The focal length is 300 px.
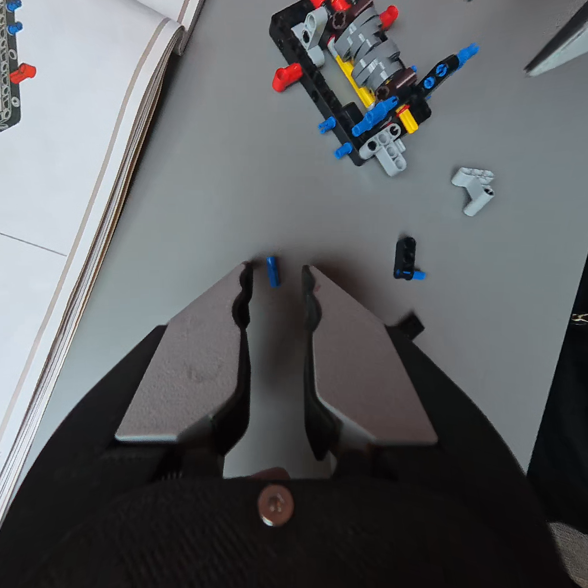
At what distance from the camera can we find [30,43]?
126 mm

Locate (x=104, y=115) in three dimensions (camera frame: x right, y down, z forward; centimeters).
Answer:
(-8.4, -7.9, 12.9)

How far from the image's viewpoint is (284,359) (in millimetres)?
156

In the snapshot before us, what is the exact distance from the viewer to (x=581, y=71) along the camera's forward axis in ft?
0.727

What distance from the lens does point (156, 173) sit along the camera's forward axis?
0.146 metres

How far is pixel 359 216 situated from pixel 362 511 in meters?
0.148

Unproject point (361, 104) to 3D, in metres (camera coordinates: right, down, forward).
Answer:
(0.039, -0.110, 0.178)

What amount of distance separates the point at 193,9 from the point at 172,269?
0.434 ft

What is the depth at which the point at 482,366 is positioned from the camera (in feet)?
0.608

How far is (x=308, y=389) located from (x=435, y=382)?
0.105 feet

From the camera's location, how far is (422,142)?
0.186 m

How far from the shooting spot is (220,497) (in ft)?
0.164

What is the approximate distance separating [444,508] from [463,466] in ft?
0.039

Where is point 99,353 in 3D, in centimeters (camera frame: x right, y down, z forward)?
(-9.0, 2.8, 13.4)

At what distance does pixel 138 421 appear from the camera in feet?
0.213

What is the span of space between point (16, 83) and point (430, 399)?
200 millimetres

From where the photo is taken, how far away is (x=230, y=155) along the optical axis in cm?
15.6

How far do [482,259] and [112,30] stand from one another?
22.7 cm
